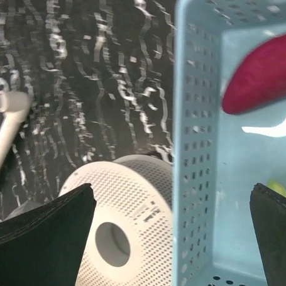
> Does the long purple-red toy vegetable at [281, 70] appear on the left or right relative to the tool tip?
Right.
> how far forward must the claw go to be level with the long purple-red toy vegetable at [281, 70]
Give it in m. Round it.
0.11 m.
